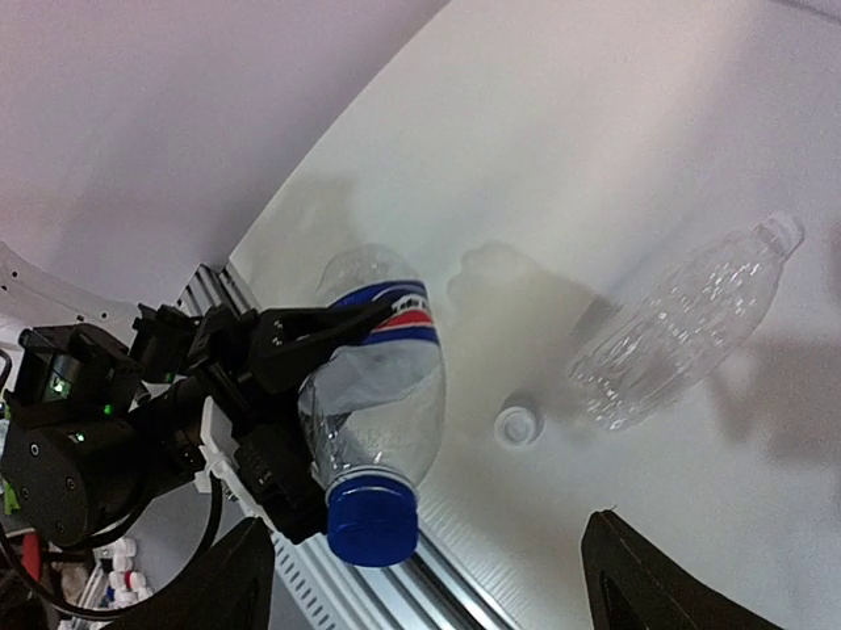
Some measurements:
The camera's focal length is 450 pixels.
Which of the small white round plastic cap at pixel (518, 427) or the blue-capped bottle at pixel (372, 403) would a right-to-left scan of the image pass over second?
The blue-capped bottle.
Slicing the image top to bottom at a point between the small white round plastic cap at pixel (518, 427) and the blue-capped bottle at pixel (372, 403), would the small white round plastic cap at pixel (518, 427) be in the left or right half?
Right.
Suppose you skip the small white round plastic cap at pixel (518, 427) except when it is farther from the camera than the blue-capped bottle at pixel (372, 403). Do you skip the small white round plastic cap at pixel (518, 427)?
No.
